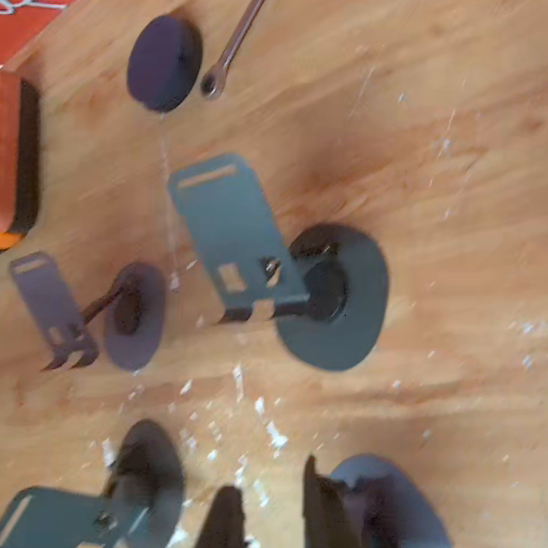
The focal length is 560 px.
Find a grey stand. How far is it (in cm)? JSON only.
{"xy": [227, 213], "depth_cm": 28.1}
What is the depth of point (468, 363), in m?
0.278
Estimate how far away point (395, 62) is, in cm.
34.9
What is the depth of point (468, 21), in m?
0.322
